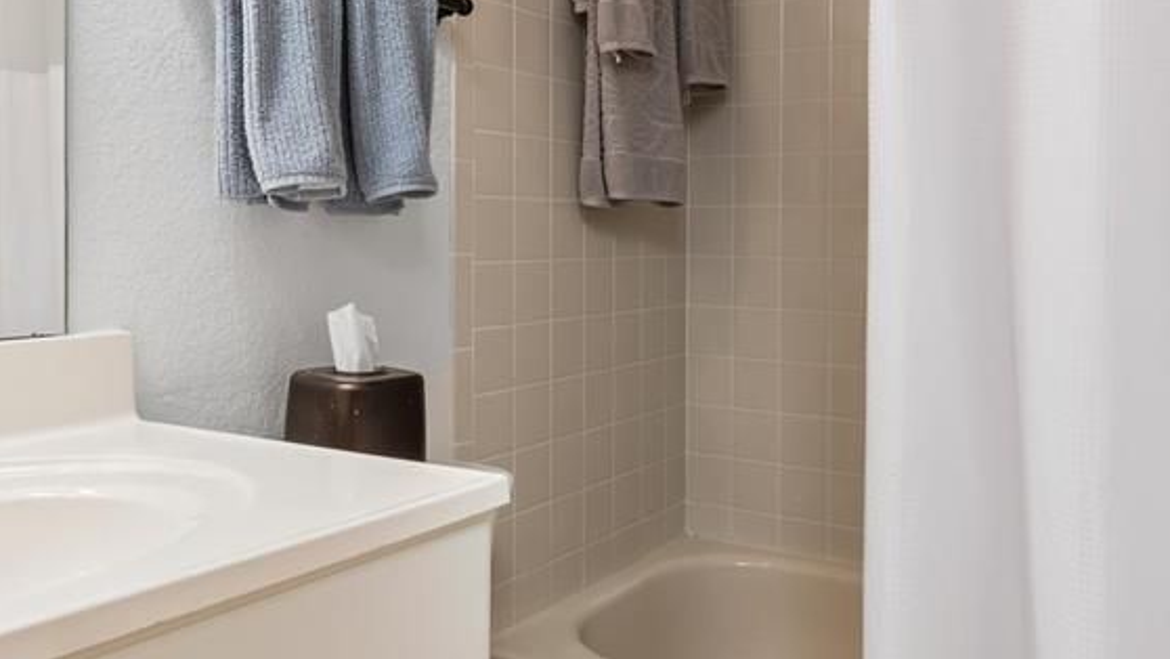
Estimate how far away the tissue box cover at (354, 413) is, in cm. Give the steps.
Endpoints: (285, 401), (426, 416)
True span ≈ 16.3 cm
Apparent span = √((426 - 285)² + (416 - 401)²) = 142 px
Focal length ≈ 1070 px
Depth = focal length · true span / apparent span = 1070 · 16.3 / 142 = 122.8 cm
